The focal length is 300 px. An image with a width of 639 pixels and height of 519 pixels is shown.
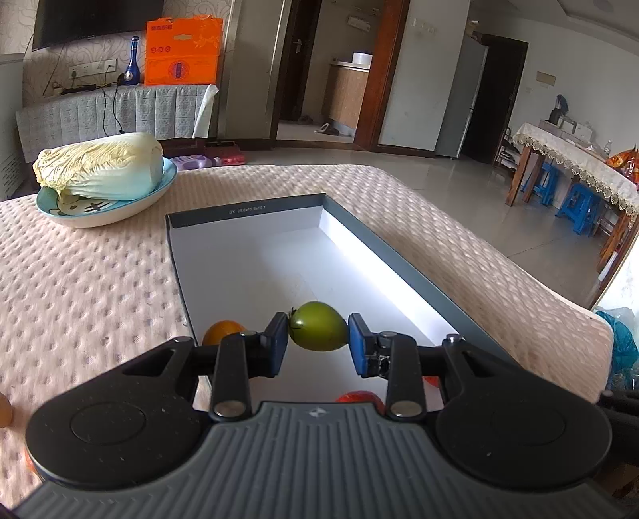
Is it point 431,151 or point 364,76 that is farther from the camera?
point 431,151

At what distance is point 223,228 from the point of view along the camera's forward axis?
0.903ft

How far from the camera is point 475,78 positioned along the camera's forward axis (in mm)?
2582

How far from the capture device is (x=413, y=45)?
81.43 inches

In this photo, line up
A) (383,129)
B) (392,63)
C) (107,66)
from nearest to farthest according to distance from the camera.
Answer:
(107,66)
(392,63)
(383,129)

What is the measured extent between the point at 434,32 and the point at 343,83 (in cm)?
118.9

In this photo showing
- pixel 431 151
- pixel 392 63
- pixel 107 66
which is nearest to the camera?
pixel 107 66

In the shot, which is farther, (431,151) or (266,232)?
(431,151)

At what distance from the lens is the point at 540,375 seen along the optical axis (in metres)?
0.196

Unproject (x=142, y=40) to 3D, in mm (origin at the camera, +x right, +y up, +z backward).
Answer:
(-1058, 1263, -1217)

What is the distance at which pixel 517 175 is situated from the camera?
6.735 ft

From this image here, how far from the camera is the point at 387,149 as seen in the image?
8.801 feet

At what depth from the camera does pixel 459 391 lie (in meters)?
0.064

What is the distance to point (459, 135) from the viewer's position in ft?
9.883

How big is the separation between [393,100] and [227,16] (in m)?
1.586

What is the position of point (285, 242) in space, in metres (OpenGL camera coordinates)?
(-0.034, 0.008, -0.303)

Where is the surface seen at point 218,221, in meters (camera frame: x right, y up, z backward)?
(-0.095, 0.027, -0.272)

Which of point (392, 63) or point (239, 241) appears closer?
point (239, 241)

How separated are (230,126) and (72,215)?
1880mm

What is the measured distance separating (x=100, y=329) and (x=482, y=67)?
147.39 inches

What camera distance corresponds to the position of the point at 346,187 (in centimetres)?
46.9

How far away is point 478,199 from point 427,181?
0.482 m

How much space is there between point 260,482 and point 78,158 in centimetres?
38.5
